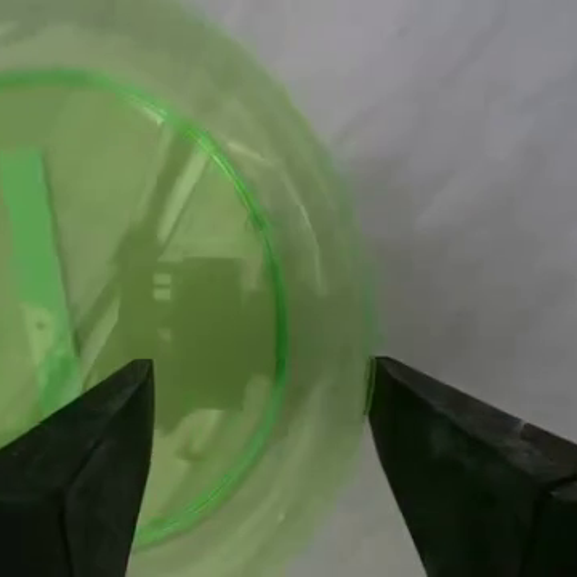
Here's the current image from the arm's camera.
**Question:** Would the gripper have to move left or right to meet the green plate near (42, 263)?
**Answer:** left

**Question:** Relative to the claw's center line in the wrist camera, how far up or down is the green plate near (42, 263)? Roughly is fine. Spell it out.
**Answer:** up: one inch

